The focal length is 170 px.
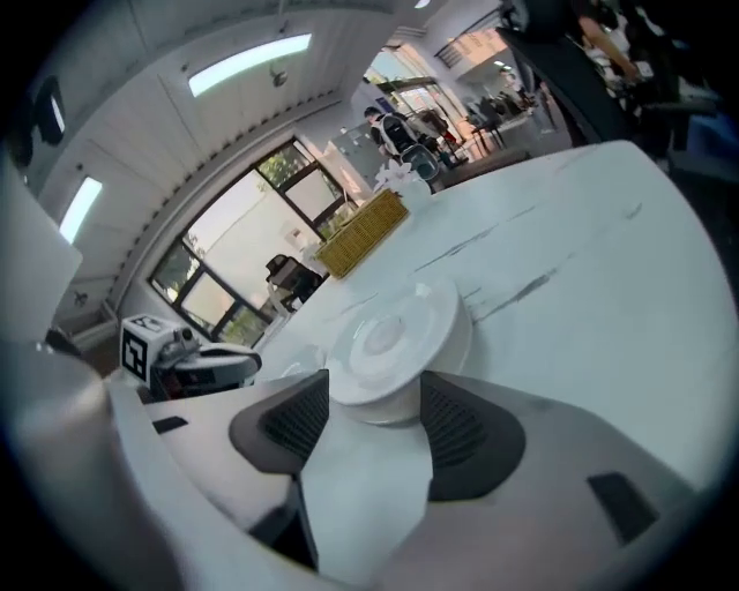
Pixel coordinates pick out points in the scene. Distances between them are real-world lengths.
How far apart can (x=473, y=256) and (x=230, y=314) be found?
11.032 ft

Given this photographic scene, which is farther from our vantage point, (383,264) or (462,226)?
(383,264)

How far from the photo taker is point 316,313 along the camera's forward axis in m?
0.397

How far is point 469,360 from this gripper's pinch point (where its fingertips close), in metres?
0.075

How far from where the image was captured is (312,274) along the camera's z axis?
2.224m

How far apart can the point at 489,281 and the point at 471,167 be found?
329.3 centimetres

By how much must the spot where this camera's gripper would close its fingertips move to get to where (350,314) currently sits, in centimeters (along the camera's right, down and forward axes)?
(-3.0, -1.1, 17.5)

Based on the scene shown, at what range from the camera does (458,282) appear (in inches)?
6.69

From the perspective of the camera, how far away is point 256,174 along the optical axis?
7.532 ft

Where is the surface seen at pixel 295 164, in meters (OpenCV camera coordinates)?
(-1.393, -2.219, 2.564)

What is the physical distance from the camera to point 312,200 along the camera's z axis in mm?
2817

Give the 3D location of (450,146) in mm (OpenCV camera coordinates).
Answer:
(1837, -3383, 3231)

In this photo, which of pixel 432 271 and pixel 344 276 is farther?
pixel 344 276

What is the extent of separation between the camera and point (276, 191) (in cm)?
249.1

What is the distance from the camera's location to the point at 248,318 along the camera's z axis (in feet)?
8.343

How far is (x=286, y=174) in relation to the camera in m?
2.534

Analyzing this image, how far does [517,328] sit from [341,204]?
3.447 metres

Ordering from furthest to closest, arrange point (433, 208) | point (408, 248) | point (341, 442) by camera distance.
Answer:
1. point (433, 208)
2. point (408, 248)
3. point (341, 442)

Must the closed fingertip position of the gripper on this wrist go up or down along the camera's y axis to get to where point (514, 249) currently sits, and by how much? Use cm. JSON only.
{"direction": "up", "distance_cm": 9.2}

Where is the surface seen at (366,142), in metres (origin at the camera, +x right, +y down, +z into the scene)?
(-0.107, -2.379, 2.340)

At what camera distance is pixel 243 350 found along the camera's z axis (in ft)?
0.642

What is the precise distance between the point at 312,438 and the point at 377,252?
39.2cm

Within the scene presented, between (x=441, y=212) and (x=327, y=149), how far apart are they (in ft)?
9.885

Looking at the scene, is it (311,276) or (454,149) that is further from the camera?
(454,149)

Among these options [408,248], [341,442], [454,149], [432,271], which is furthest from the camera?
[454,149]

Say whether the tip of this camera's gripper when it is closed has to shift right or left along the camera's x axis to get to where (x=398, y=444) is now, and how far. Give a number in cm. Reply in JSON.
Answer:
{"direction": "right", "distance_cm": 2.5}

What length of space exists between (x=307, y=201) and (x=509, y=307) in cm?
334.0
